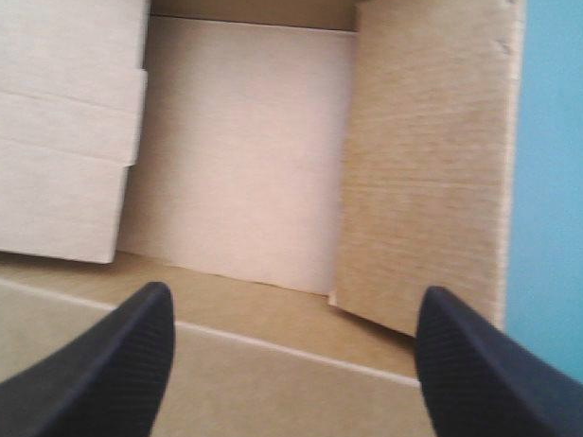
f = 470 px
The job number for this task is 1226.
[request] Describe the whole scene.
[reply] An open, empty-looking brown cardboard box fills most of the view, with its flaps folded outward. A plain blue surface shows along the right side. Two dark, blurry gripper fingers reach in from the bottom edge.
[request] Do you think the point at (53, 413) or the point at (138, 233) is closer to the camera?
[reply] the point at (53, 413)
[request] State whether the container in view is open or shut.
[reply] It is open, with its inside showing.
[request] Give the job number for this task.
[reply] 1226
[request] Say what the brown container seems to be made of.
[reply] It seems to be made of cardboard.
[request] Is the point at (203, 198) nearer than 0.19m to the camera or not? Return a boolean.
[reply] false
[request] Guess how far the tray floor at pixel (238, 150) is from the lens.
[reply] 0.32m
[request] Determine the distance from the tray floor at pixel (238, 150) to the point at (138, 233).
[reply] 0.09m
